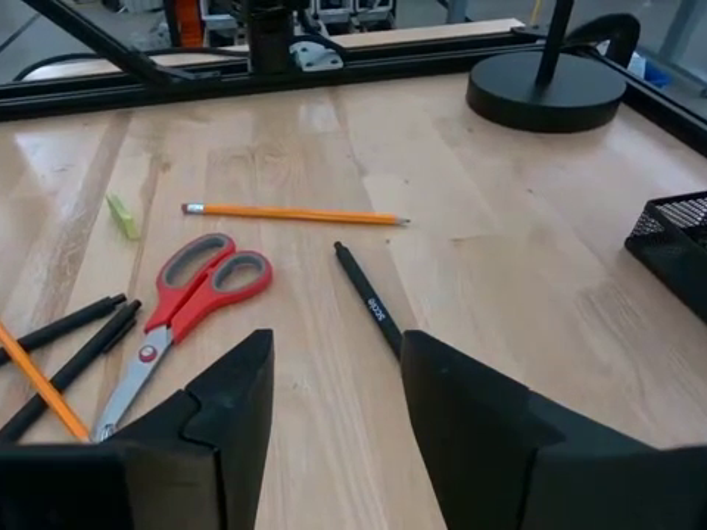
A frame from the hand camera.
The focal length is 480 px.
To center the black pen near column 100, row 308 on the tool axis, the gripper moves 13.9 centimetres to the left and 8.2 centimetres down.
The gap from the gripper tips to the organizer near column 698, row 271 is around 28.8 centimetres.
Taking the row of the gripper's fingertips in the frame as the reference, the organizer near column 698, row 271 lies above it.
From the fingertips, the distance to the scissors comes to 22.4 centimetres.
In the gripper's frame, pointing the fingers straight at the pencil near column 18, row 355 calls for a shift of 17.3 centimetres to the left and 9.3 centimetres down.
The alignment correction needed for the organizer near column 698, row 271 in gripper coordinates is 23.0 centimetres to the right and 4.5 centimetres down.
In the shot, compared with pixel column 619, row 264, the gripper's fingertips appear lower.
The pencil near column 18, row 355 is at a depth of 28.3 centimetres.
